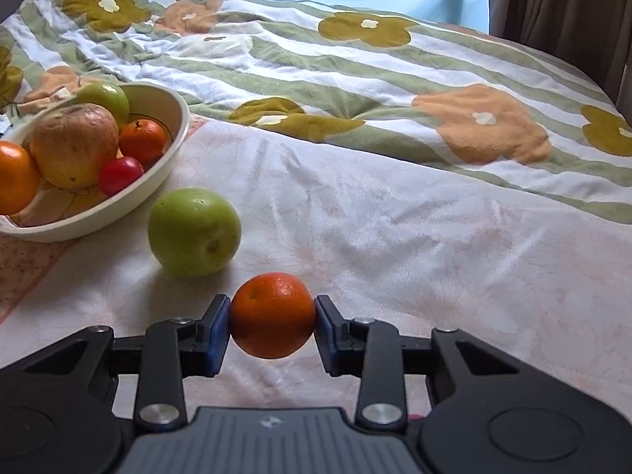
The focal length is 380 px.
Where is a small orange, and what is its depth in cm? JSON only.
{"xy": [274, 306], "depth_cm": 12.2}
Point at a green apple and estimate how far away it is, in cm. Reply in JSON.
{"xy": [194, 228], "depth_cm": 19.8}
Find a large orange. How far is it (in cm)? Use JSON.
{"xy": [3, 173], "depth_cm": 22.2}
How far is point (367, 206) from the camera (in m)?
0.252
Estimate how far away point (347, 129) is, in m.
0.608
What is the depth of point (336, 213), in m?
0.250
